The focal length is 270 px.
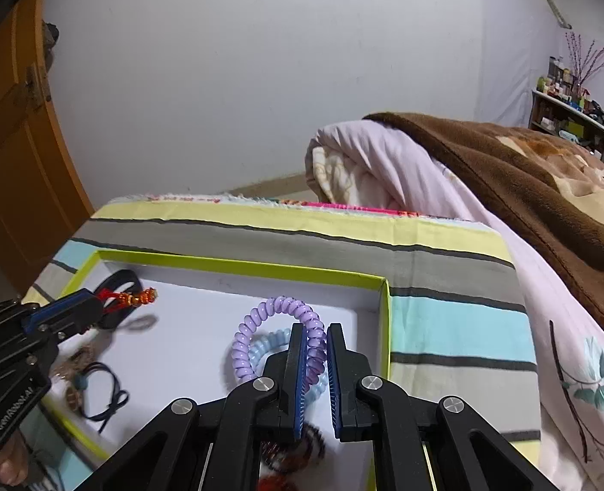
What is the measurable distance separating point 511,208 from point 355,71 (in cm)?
100.0

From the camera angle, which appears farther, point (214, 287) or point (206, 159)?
point (206, 159)

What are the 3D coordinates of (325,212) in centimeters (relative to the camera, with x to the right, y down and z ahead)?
(2.3, -3.3, 26.4)

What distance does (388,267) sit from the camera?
0.202 meters

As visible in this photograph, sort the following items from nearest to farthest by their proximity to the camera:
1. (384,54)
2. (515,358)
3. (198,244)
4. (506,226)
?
(515,358) < (198,244) < (506,226) < (384,54)

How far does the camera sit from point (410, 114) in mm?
467

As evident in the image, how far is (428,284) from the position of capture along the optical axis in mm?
182

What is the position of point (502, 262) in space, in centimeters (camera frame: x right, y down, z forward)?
(18.1, 1.2, 18.9)

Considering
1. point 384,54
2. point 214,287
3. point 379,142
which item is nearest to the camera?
point 214,287

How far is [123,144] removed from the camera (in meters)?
0.952

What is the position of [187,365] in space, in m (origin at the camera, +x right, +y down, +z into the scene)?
(-0.078, 0.079, 0.153)

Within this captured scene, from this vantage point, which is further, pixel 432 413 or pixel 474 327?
pixel 474 327

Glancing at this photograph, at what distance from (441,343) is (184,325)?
18.1 cm

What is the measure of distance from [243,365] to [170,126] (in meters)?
1.174

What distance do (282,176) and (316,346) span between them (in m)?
1.224

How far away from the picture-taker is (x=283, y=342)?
0.151m

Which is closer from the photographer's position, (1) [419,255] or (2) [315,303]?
(2) [315,303]

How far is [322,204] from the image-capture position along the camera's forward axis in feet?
0.909

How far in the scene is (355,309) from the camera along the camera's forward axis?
174 millimetres

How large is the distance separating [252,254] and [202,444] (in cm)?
18.0

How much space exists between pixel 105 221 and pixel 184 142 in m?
0.865

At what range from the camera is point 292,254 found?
22.5cm

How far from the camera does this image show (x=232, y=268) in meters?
0.183
